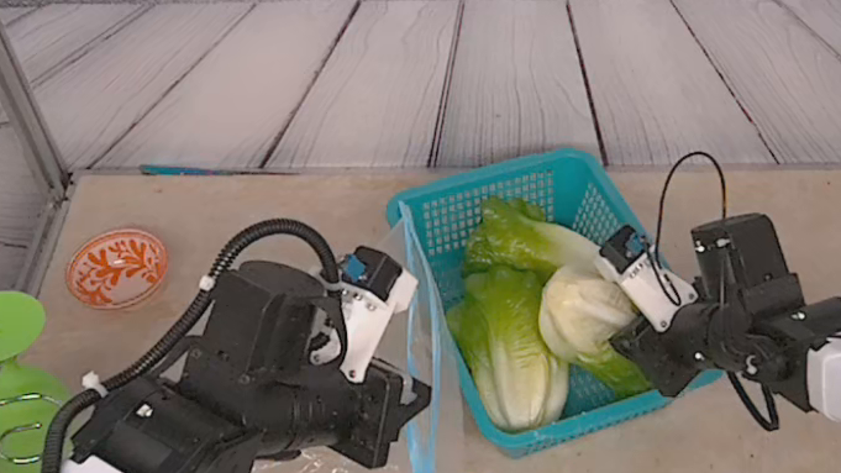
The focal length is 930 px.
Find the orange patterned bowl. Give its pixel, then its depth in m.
(112, 268), 1.100 m
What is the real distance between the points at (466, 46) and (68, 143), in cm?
54.7
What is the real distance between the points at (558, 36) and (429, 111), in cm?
19.4
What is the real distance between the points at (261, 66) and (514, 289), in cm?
43.7
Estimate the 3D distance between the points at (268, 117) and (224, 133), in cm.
6.4
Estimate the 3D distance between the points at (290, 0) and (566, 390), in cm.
54.4
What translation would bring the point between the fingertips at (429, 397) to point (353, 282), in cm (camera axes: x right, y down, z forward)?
-5.2, -9.5, -8.3
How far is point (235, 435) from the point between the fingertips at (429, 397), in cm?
22.7
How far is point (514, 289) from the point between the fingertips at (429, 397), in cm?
26.4
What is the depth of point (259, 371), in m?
0.577
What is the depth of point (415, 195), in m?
1.079
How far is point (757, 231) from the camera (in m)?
0.716
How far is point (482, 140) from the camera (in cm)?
123.3
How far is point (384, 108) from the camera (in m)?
1.200
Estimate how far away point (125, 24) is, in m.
1.104
